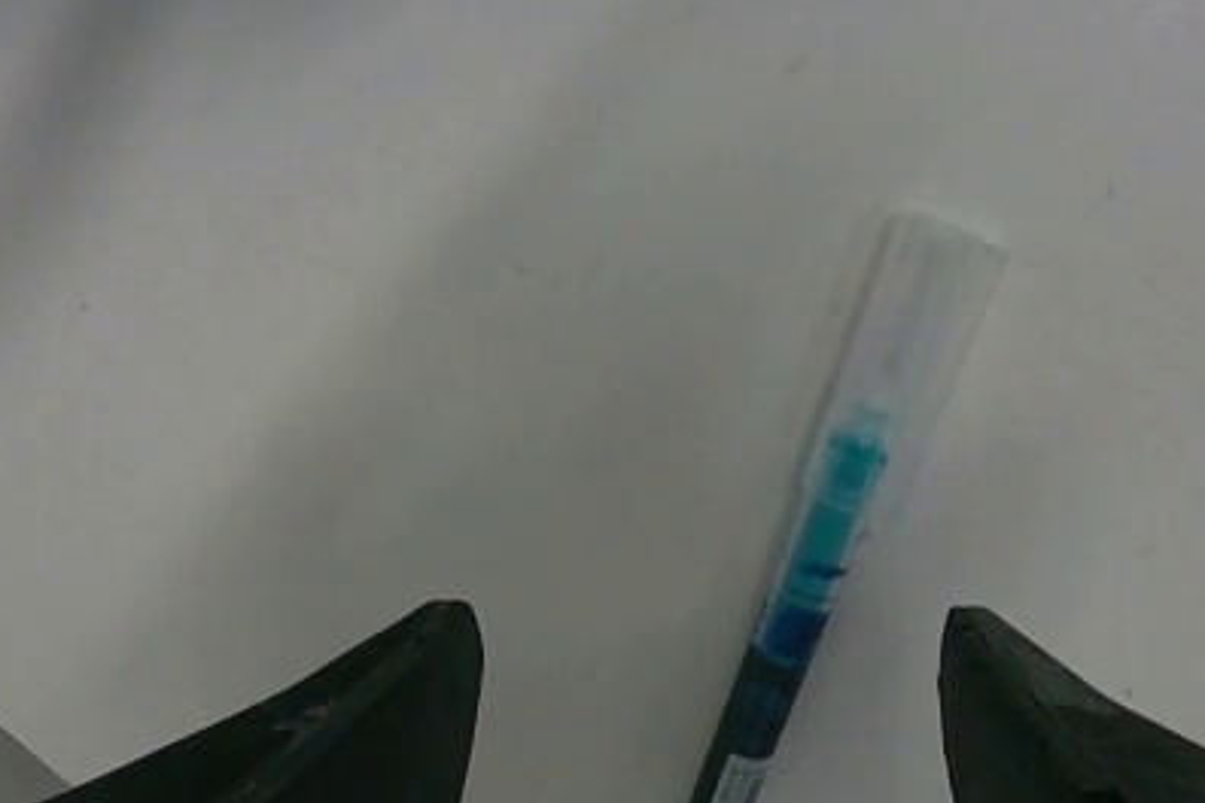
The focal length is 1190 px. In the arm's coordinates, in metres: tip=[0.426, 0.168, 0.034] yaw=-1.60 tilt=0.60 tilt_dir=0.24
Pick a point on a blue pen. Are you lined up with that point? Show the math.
Blue pen: pixel (929, 287)
Going straight down, the gripper lands at: (750, 547)
Offset right in the image ≈ 0.025 m
Offset up in the image ≈ 0.040 m
Image right, in the arm's axes = (cos(yaw), sin(yaw)) = (cos(-1.60), sin(-1.60)) = (-0.029, -1.000)
Image up, in the arm's axes = (-sin(yaw), cos(yaw)) = (1.000, -0.029)
Move = offset right · image right + offset up · image up = 0.025 · (-0.029, -1.000) + 0.040 · (1.000, -0.029) = (0.039, -0.026) m
New position = tip + move = (0.426, 0.168) + (0.039, -0.026) = (0.465, 0.142) m
Distance to move = √(0.039² + (-0.026)²) = 0.047 m
Lined up (within 0.02 m)? 0.047 ≥ 0.02, so no
